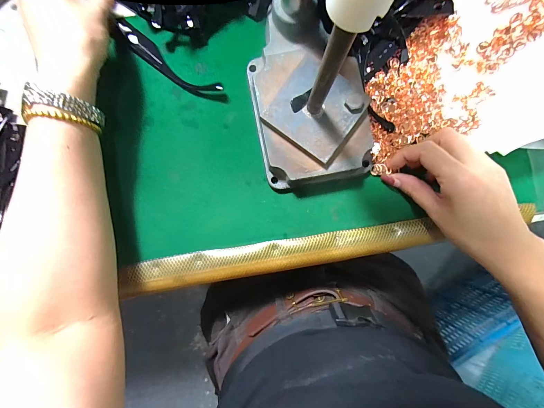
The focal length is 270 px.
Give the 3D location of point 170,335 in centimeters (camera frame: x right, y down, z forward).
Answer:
(-43.5, 56.6, 114.4)

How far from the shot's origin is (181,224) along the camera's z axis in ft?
0.961

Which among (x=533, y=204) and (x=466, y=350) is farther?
(x=466, y=350)

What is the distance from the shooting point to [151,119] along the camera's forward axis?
0.300 metres

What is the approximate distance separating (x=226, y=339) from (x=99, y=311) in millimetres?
243

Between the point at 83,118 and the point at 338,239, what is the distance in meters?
0.265

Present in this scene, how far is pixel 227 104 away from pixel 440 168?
223mm

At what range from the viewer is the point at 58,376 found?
186 millimetres

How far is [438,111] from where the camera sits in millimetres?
294

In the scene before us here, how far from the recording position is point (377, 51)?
0.287 meters

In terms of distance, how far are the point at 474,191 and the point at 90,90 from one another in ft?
1.126

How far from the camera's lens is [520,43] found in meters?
0.272

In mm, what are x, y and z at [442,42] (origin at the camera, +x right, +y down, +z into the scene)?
(187, -177, 293)

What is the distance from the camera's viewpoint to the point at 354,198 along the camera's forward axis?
0.293m

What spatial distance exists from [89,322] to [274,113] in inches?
9.48

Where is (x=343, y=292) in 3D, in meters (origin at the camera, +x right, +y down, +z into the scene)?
(0.102, 0.127, 0.383)

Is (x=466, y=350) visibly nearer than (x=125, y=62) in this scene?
No

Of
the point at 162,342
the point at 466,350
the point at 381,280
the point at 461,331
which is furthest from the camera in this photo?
the point at 162,342

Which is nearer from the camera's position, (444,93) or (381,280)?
(444,93)

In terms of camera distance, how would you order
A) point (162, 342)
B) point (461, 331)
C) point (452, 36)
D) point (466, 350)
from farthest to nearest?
point (162, 342), point (461, 331), point (466, 350), point (452, 36)

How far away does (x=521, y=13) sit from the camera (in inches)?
10.40

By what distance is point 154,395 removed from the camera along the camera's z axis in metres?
1.105

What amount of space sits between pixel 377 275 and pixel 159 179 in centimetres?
34.9
